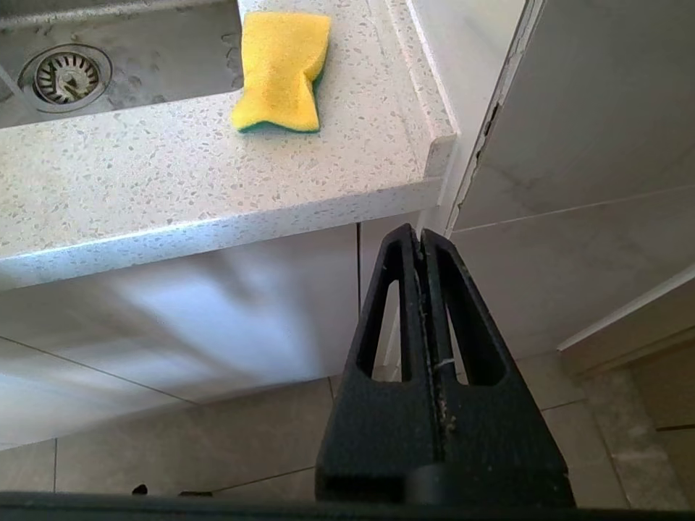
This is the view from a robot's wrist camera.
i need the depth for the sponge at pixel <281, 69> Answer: 330 mm
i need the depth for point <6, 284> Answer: 327 mm
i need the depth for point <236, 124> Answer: 321 mm
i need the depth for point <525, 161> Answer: 290 mm
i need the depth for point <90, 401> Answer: 841 mm
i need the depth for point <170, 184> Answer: 317 mm
